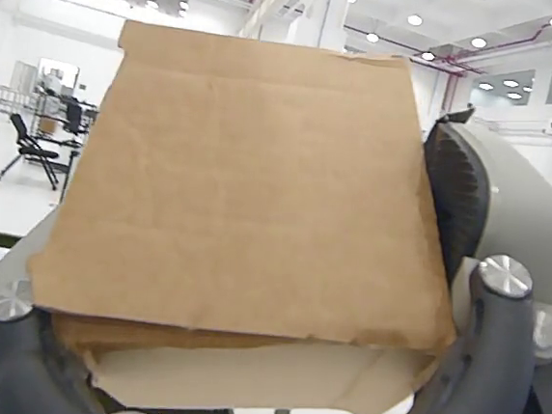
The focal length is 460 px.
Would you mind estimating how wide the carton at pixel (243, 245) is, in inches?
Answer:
3.0 in, roughly.
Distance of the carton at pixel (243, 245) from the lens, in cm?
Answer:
8.9 cm.
